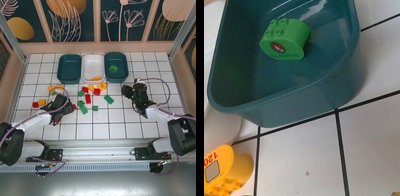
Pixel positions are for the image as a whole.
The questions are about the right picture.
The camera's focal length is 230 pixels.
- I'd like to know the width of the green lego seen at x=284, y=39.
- 52 millimetres
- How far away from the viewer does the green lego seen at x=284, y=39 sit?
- 267 millimetres
